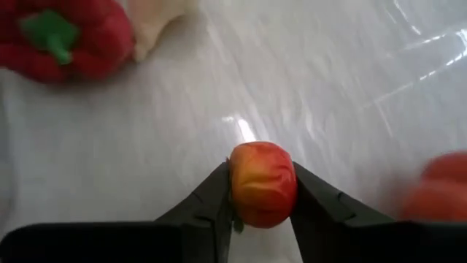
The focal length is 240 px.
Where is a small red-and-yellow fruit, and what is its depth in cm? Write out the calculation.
Position in the image: (263, 183)
Edge pixels: (261, 141), (266, 228)
Size in pixels = √((266 − 261)² + (228 − 141)²) = 87 px
True size ≈ 3.1 cm
Depth = focal length × true size ÷ size in pixels = 240 × 3.1 ÷ 87 = 8.6 cm
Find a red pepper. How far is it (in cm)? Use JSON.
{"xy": [59, 36], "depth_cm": 11.1}
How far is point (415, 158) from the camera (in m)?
0.144
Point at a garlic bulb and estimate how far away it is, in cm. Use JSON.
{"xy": [157, 23], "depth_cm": 13.9}
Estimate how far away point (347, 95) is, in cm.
14.5
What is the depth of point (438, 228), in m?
0.036
